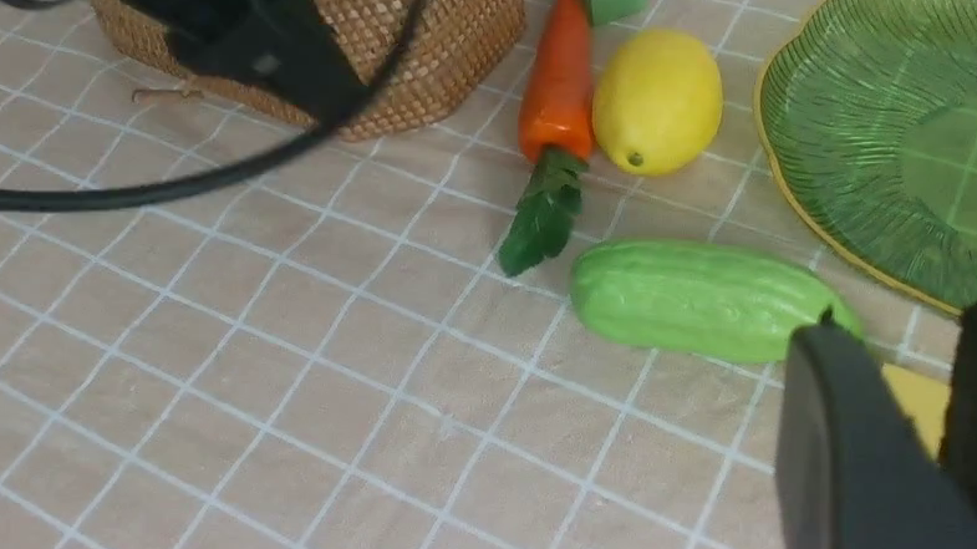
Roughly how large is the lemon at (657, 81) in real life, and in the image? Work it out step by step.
Physical span ≈ 7.6 cm
Endpoints: (657, 29), (657, 174)
Apparent span = 174 - 29 = 145 px
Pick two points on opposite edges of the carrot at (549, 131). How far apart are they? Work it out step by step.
Physical span ≈ 3.8 cm
Endpoints: (520, 127), (592, 138)
Apparent span = √((592 - 520)² + (138 - 127)²) = 73 px
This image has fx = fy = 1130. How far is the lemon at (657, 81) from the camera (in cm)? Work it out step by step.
Depth = focal length · physical span / apparent span = 1130 · 7.6 / 145 = 59.2 cm
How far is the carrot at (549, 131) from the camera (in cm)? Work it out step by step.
Depth = focal length · physical span / apparent span = 1130 · 3.8 / 73 = 58.8 cm
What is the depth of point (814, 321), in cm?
48.3
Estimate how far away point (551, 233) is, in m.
0.558
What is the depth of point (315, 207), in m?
0.615
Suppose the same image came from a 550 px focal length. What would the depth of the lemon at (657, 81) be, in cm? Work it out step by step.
Depth = focal length · physical span / apparent span = 550 · 7.6 / 145 = 28.8 cm
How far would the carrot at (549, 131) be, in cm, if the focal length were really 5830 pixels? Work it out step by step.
Depth = focal length · physical span / apparent span = 5830 · 3.8 / 73 = 303.5 cm
